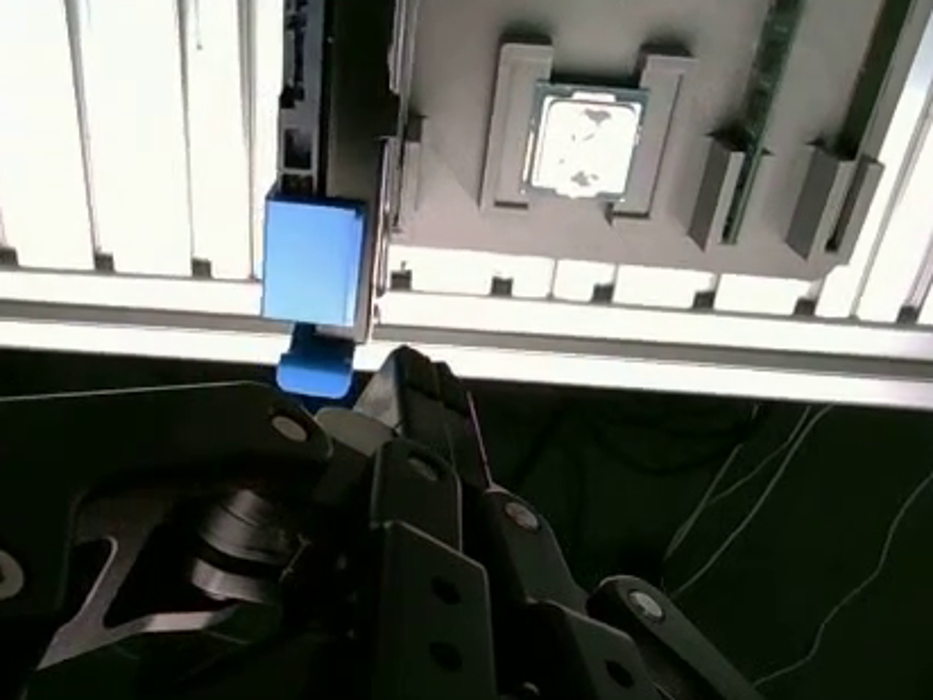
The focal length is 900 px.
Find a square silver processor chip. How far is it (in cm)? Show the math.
Pixel: (587, 127)
Edges: (576, 198), (591, 88)
Size in pixels = sqrt((591 - 576)^2 + (198 - 88)^2) = 111 px
Physical size: about 3.6 cm
Depth = focal length * physical size / size in pixels = 900 * 3.6 / 111 = 29.2 cm
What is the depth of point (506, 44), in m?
0.291
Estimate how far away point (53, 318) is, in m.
0.374
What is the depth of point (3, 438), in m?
0.088
